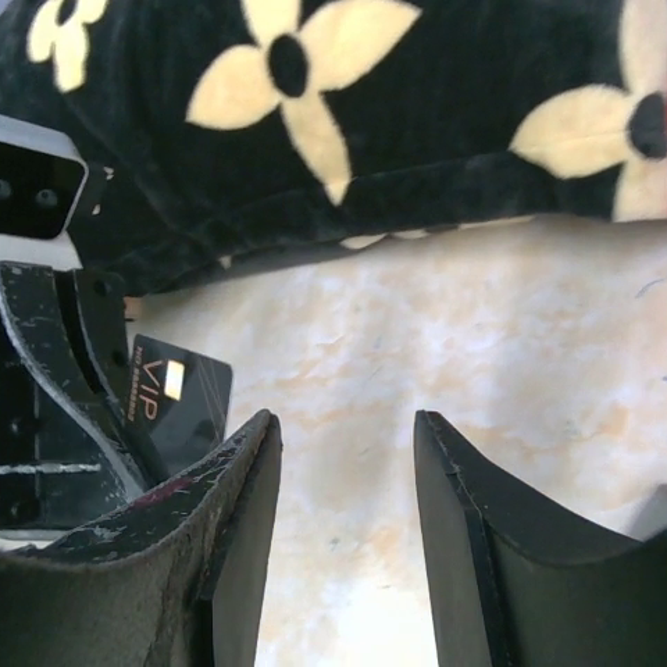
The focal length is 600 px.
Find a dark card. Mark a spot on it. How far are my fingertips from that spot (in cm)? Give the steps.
Where the fingertips would meet: pixel (349, 420), depth ≈ 14.9 cm
Dark card: pixel (179, 389), depth ≈ 18.4 cm
Forward = object depth - fingertip depth = 18.4 - 14.9 = 3.5 cm
Right of the fingertips ≈ -5.3 cm
Down from the fingertips ≈ -0.4 cm
Distance = √(forward² + right² + down²) = √(3.5² + (-5.3)² + (-0.4)²) = 6.4 cm
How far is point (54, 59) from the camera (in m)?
0.434
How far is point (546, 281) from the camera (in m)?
0.398
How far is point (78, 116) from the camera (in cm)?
43.2
